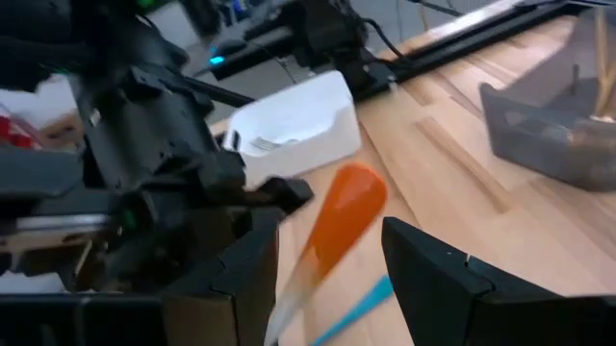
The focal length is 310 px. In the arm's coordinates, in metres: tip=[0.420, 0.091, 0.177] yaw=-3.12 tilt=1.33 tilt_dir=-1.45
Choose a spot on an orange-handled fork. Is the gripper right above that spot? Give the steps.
Orange-handled fork: pixel (338, 223)
Where the gripper would land: (335, 227)
Error right in the picture ~ 0.002 m
Error up in the picture ~ -0.001 m
Picture right, in the arm's axes = (cos(yaw), sin(yaw)) = (cos(-3.12), sin(-3.12)) = (-1.000, -0.022)
Picture up, in the arm's axes = (-sin(yaw), cos(yaw)) = (0.022, -1.000)
Move = error right * picture right + error up * picture up = 0.002 * (-1.000, -0.022) + (-0.001) * (0.022, -1.000) = (-0.002, 0.001) m
Goal = tip + move = (0.420, 0.091) + (-0.002, 0.001) = (0.418, 0.092) m
Distance to move = sqrt((-0.002)**2 + 0.001**2) = 0.002 m
Lined up (within 0.02 m)? 0.002 < 0.02, so yes
